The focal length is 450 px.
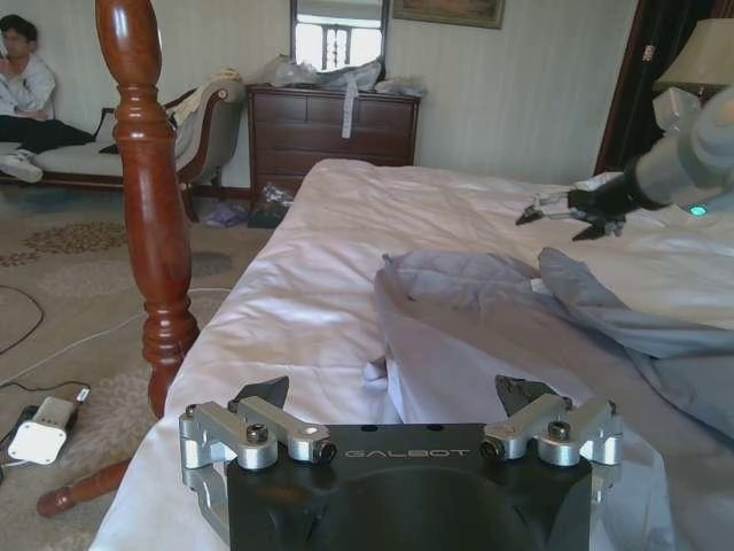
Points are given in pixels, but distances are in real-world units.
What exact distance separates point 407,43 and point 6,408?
326.9 cm

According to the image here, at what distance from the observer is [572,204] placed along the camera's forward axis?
0.57 meters

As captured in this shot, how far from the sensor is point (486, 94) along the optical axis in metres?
3.52

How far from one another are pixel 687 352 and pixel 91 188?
10.958 ft

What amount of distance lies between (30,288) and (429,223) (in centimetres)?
188.4

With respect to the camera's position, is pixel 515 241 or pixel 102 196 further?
pixel 102 196

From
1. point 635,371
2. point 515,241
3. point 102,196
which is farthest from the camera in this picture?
point 102,196

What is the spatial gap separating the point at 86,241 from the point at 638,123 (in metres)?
3.92

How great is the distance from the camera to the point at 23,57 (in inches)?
125.07

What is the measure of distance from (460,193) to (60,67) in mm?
3482

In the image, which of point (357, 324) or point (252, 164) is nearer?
point (357, 324)

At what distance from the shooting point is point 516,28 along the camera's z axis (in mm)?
3342

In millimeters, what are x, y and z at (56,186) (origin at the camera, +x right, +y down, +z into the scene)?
(-2039, -620, 2927)

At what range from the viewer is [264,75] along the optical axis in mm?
3069

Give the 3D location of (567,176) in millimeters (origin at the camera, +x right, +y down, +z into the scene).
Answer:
(1662, -882, 3777)

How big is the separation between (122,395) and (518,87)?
342.3 centimetres

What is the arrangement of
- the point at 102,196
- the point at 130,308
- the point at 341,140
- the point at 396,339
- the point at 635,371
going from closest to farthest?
1. the point at 396,339
2. the point at 635,371
3. the point at 130,308
4. the point at 341,140
5. the point at 102,196

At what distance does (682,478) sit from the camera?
389 millimetres

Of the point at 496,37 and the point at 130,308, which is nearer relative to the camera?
the point at 130,308

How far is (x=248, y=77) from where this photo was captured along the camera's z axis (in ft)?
10.39

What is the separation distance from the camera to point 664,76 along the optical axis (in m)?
2.35

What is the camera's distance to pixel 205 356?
0.49 metres

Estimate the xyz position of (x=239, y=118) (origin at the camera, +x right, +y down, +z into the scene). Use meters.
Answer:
(-0.948, -1.187, 3.290)
